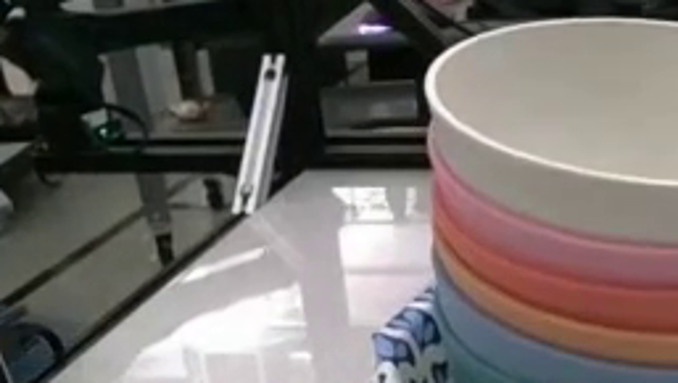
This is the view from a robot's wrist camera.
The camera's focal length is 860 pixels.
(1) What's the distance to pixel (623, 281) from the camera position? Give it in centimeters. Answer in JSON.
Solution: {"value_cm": 23.0}
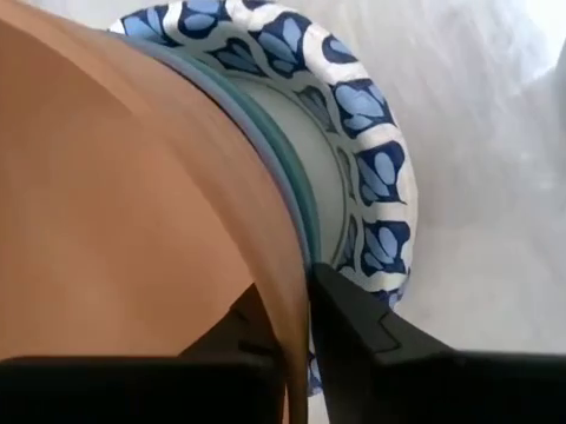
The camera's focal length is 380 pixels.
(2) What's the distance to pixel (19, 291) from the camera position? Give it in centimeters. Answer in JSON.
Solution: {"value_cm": 13.4}
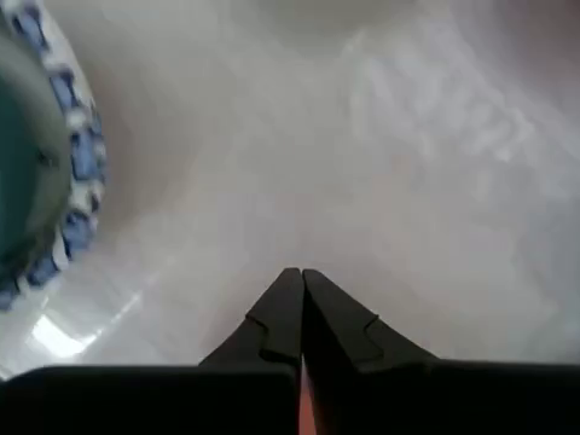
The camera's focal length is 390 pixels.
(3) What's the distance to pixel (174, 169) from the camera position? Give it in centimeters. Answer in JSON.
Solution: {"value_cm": 22.7}
